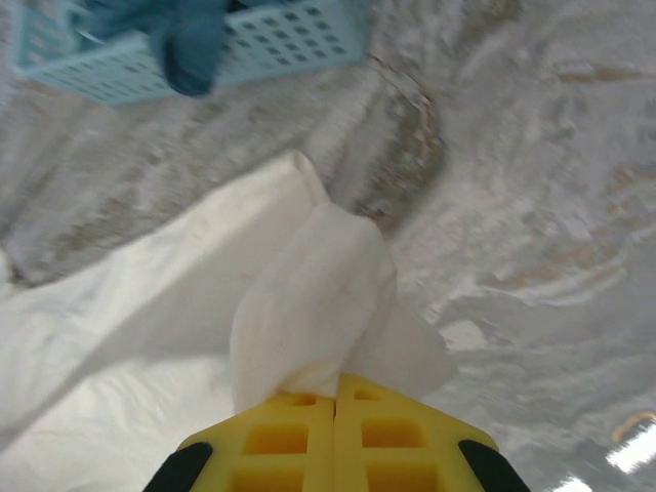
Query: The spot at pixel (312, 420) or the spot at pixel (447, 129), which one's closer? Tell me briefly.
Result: Closer: the spot at pixel (312, 420)
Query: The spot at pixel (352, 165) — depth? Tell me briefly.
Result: 29.8 cm from the camera.
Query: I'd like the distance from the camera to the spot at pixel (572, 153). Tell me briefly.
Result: Maybe 24.7 cm.
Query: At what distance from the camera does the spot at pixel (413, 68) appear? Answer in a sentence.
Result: That's 28.9 cm.
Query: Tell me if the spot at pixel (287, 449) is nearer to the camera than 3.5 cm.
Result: no
